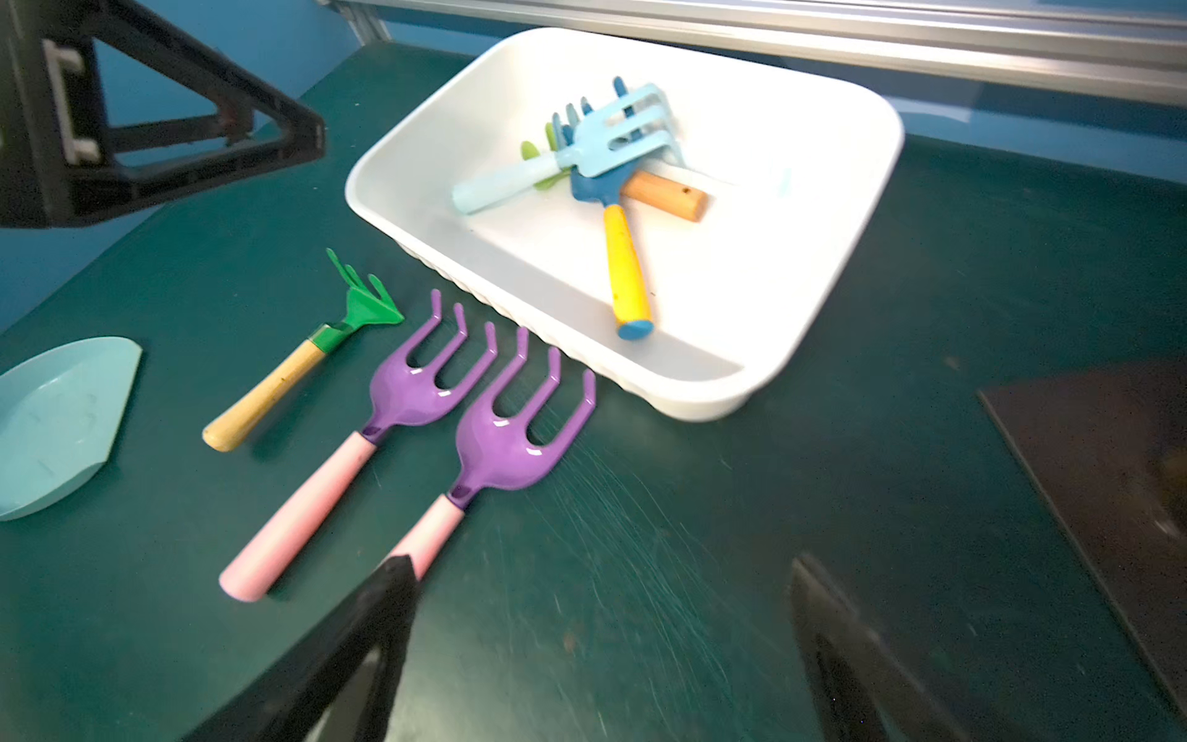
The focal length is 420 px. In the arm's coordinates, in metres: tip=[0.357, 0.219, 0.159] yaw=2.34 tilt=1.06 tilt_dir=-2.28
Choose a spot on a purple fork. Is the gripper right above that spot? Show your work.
Purple fork: pixel (410, 400)
Spot straight below the gripper: (639, 626)
Offset right in the picture: about -0.157 m
Offset up in the picture: about 0.128 m
Picture right, in the arm's axes = (cos(yaw), sin(yaw)) = (cos(2.34), sin(2.34)) = (-0.696, 0.718)
Picture up, in the arm's axes = (-sin(yaw), cos(yaw)) = (-0.718, -0.696)
Move = offset right * picture right + offset up * picture up = -0.157 * (-0.696, 0.718) + 0.128 * (-0.718, -0.696) = (0.017, -0.202) m
New position = tip + move = (0.357, 0.219) + (0.017, -0.202) = (0.374, 0.017) m
Length of the move = sqrt(0.017^2 + (-0.202)^2) = 0.203 m
Lined up (within 0.02 m)? 0.203 >= 0.02, so no
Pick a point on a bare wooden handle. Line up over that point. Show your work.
Bare wooden handle: pixel (224, 434)
Spot straight below the gripper: (639, 626)
Offset right in the picture: about -0.286 m
Offset up in the picture: about 0.106 m
Picture right, in the arm's axes = (cos(yaw), sin(yaw)) = (cos(2.34), sin(2.34)) = (-0.696, 0.718)
Picture up, in the arm's axes = (-sin(yaw), cos(yaw)) = (-0.718, -0.696)
Move = offset right * picture right + offset up * picture up = -0.286 * (-0.696, 0.718) + 0.106 * (-0.718, -0.696) = (0.123, -0.279) m
New position = tip + move = (0.357, 0.219) + (0.123, -0.279) = (0.480, -0.060) m
Length of the move = sqrt(0.123^2 + (-0.279)^2) = 0.305 m
Lined up to begin with (within 0.02 m)? 0.305 >= 0.02, so no
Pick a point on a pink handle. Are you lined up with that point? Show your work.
Pink handle: pixel (249, 575)
Spot straight below the gripper: (639, 626)
Offset right in the picture: about -0.226 m
Offset up in the picture: about 0.021 m
Picture right, in the arm's axes = (cos(yaw), sin(yaw)) = (cos(2.34), sin(2.34)) = (-0.696, 0.718)
Picture up, in the arm's axes = (-sin(yaw), cos(yaw)) = (-0.718, -0.696)
Move = offset right * picture right + offset up * picture up = -0.226 * (-0.696, 0.718) + 0.021 * (-0.718, -0.696) = (0.142, -0.177) m
New position = tip + move = (0.357, 0.219) + (0.142, -0.177) = (0.499, 0.042) m
Length of the move = sqrt(0.142^2 + (-0.177)^2) = 0.227 m
Lined up (within 0.02 m)? 0.227 >= 0.02, so no
